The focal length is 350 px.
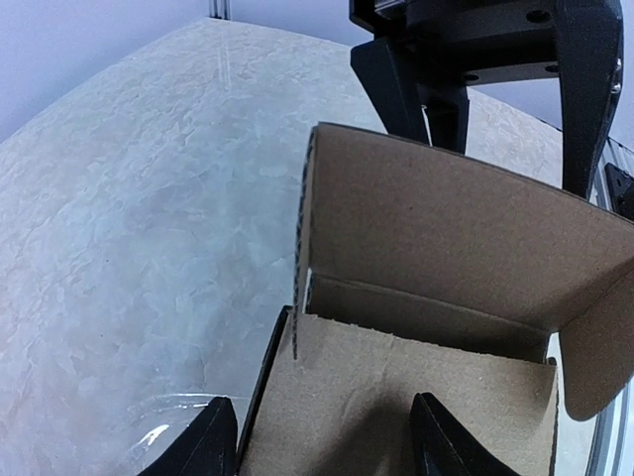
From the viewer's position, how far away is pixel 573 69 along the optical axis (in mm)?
67

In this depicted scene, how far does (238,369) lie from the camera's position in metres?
0.201

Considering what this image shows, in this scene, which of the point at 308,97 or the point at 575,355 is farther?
the point at 308,97

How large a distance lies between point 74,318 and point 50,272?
0.180 feet

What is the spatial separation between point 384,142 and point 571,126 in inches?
2.09

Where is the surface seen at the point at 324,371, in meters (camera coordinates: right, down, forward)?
(0.002, 0.041, 0.103)

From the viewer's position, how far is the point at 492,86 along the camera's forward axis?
453mm

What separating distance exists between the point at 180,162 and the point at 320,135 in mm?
261

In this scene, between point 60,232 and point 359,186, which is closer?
point 359,186

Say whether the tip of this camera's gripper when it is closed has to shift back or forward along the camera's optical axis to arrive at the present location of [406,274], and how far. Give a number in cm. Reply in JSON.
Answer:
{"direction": "forward", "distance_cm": 1.8}

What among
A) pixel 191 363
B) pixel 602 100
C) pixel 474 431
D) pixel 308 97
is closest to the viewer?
pixel 602 100

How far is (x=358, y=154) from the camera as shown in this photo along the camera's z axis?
8.6 cm

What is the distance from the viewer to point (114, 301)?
8.60 inches

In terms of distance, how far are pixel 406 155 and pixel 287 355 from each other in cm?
6.9

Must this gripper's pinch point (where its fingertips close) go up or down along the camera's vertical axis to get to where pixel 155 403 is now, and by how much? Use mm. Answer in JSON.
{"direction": "down", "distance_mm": 50}

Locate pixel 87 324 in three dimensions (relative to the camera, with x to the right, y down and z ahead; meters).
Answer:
(-0.163, 0.061, 0.205)

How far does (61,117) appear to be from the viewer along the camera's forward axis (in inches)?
13.82

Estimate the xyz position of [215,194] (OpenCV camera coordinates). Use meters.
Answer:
(-0.086, -0.037, 0.284)

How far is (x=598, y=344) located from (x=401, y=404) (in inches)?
2.86

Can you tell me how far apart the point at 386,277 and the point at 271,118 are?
0.286 metres

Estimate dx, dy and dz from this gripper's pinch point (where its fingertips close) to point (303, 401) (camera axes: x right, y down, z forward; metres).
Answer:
(-0.006, -0.002, 0.003)

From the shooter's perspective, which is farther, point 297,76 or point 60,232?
point 297,76

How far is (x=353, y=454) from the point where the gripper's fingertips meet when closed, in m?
0.016

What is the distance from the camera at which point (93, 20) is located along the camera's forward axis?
0.380 metres

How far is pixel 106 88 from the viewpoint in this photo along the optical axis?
0.390 metres

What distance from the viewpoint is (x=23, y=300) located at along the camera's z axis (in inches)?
8.14

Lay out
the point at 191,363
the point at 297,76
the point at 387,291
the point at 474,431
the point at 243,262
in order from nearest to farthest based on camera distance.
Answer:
the point at 474,431, the point at 387,291, the point at 191,363, the point at 243,262, the point at 297,76
